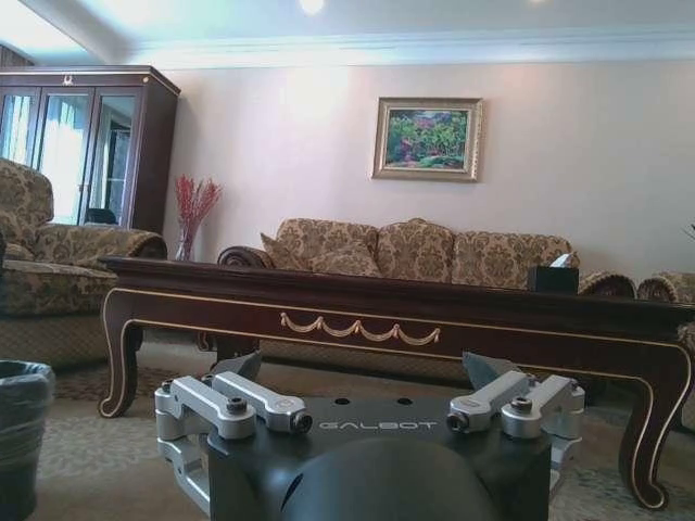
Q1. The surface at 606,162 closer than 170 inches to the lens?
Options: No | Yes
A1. Yes

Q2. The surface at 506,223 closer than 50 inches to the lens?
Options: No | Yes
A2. No

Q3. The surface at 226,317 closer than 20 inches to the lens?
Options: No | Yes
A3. No

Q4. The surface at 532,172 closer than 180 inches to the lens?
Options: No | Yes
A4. Yes

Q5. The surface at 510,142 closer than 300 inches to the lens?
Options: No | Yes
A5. Yes

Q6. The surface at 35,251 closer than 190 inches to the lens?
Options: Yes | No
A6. Yes

